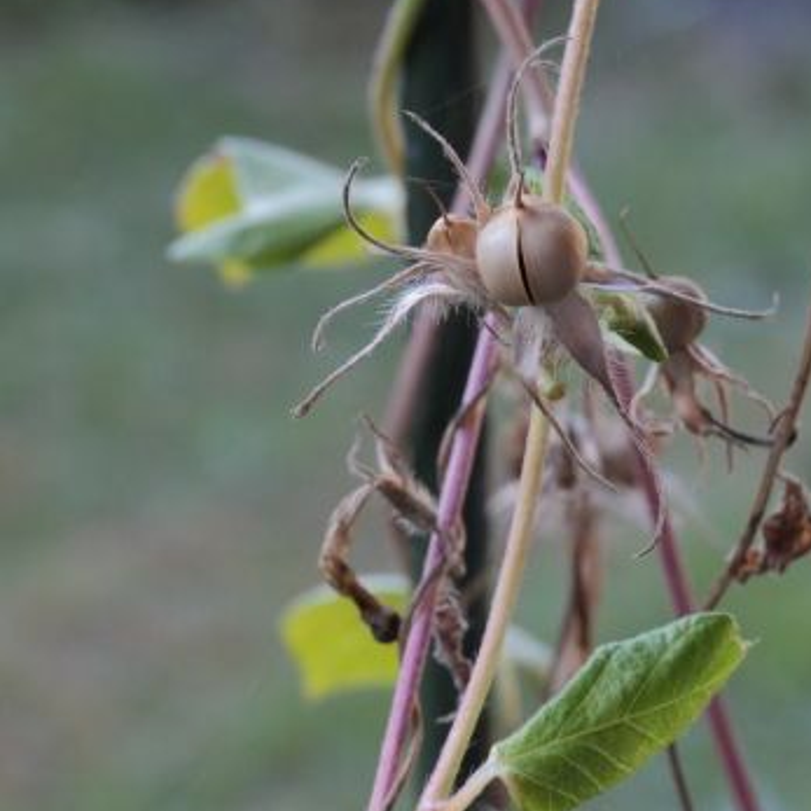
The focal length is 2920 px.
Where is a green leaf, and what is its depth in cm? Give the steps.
Position in the image: (615, 716)
Edge pixels: (515, 798), (735, 622)
Size in pixels = √((735 − 515)² + (798 − 622)²) = 282 px
True size ≈ 2.5 cm
Distance from the camera = focal length × true size / size in pixels = 2920 × 2.5 / 282 = 25.9 cm
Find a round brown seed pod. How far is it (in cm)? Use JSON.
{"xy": [531, 253], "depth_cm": 24.0}
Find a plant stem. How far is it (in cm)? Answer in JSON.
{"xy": [424, 615], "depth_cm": 28.0}
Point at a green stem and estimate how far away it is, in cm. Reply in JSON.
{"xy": [477, 676], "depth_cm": 26.1}
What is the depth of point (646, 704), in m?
0.262
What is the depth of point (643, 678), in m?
0.261
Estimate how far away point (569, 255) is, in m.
0.241
